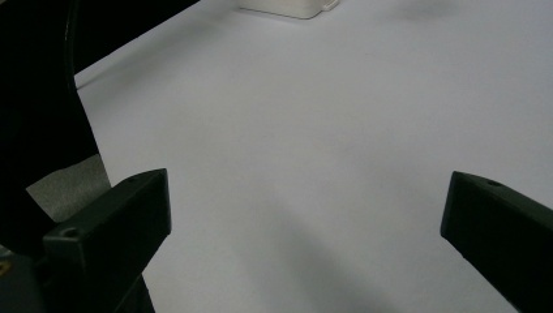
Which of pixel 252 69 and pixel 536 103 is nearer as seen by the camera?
pixel 536 103

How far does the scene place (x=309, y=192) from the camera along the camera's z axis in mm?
187

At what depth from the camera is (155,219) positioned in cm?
8.6

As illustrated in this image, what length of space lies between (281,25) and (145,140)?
217mm

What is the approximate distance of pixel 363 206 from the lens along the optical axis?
16.8 centimetres

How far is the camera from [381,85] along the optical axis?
229mm

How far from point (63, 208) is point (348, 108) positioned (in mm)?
1380

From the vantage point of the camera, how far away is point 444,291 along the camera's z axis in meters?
0.128

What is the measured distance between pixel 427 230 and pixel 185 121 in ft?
0.763

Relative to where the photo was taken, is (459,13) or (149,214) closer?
(149,214)

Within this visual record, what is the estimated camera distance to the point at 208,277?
0.562ft

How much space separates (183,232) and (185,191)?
3.7 centimetres

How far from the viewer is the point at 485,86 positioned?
19.4 cm

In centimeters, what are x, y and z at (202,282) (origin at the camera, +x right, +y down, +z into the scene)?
(-4.4, 7.6, 17.1)

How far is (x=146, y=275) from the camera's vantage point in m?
0.186

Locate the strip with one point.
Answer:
(287,7)

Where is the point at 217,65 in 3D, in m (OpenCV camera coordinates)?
(-0.072, -0.110, 0.346)
